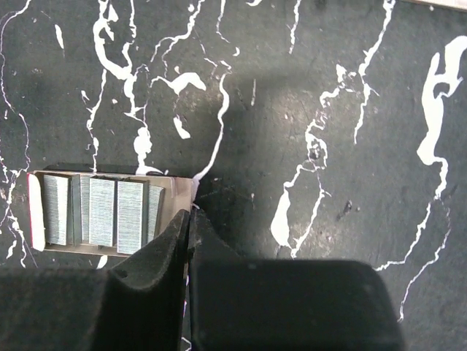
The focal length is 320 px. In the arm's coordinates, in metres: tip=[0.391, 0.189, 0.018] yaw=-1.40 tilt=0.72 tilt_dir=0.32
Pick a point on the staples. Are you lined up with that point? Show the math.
Staples: at (101, 212)
Spot straight below the gripper: (190, 213)
Gap right in the image ≈ -0.041 m
Gap up in the image ≈ 0.001 m
Image right, in the arm's axes = (cos(yaw), sin(yaw)) = (cos(-1.40), sin(-1.40)) = (0.170, -0.985)
Image up, in the arm's axes = (-sin(yaw), cos(yaw)) = (0.985, 0.170)
Move = gap right · image right + gap up · image up = -0.041 · (0.170, -0.985) + 0.001 · (0.985, 0.170) = (-0.006, 0.041) m
Goal = tip + move = (0.391, 0.189) + (-0.006, 0.041) = (0.385, 0.230) m
Distance to move = √((-0.006)² + 0.041²) = 0.041 m
Lined up (within 0.02 m)? 0.041 ≥ 0.02, so no
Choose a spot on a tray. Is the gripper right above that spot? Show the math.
Tray: at (37, 210)
Spot straight below the gripper: (190, 213)
Gap right in the image ≈ -0.073 m
Gap up in the image ≈ 0.001 m
Image right, in the arm's axes = (cos(yaw), sin(yaw)) = (cos(-1.40), sin(-1.40)) = (0.170, -0.985)
Image up, in the arm's axes = (-sin(yaw), cos(yaw)) = (0.985, 0.170)
Move = gap right · image right + gap up · image up = -0.073 · (0.170, -0.985) + 0.001 · (0.985, 0.170) = (-0.011, 0.072) m
Goal = tip + move = (0.391, 0.189) + (-0.011, 0.072) = (0.380, 0.261) m
Distance to move = √((-0.011)² + 0.072²) = 0.073 m
Lined up (within 0.02 m)? 0.073 ≥ 0.02, so no
